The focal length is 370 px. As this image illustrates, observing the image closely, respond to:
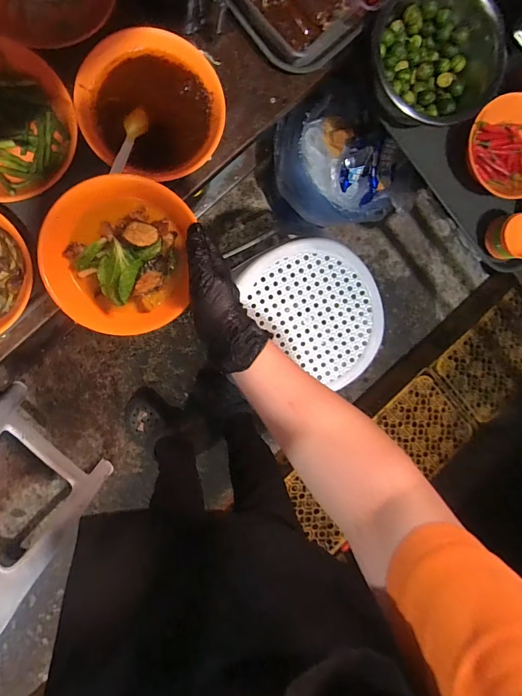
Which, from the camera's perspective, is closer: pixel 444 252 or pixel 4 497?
pixel 4 497

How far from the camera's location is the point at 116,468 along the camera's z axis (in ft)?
3.518

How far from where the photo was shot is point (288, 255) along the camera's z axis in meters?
0.591

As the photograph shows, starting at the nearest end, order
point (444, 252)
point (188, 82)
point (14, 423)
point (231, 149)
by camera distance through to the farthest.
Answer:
1. point (188, 82)
2. point (231, 149)
3. point (14, 423)
4. point (444, 252)

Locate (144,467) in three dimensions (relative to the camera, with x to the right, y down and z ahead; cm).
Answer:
(-33.8, 33.4, 109.5)

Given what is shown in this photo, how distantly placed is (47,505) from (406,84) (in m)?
1.275

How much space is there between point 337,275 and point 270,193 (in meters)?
0.492

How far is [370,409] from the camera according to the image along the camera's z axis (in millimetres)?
1209

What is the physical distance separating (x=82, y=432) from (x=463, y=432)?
1.101 metres

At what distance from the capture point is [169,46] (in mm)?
396

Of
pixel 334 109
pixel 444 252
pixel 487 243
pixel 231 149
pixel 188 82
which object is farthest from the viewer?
pixel 444 252

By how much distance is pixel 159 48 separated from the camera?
0.395 metres

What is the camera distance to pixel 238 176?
92.1cm

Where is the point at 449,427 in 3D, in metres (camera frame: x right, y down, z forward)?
(0.547, 0.221, 1.140)

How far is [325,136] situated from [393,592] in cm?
72.1

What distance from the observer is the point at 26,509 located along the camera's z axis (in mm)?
1056

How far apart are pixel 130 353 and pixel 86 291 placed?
0.666 m

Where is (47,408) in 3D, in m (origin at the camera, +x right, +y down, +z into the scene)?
(-0.581, 0.157, 0.997)

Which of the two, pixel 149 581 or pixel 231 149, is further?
pixel 149 581

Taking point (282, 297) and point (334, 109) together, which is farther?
point (334, 109)

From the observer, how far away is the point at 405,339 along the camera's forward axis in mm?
1192

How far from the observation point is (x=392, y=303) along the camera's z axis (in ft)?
3.812

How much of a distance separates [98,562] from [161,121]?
0.601 meters
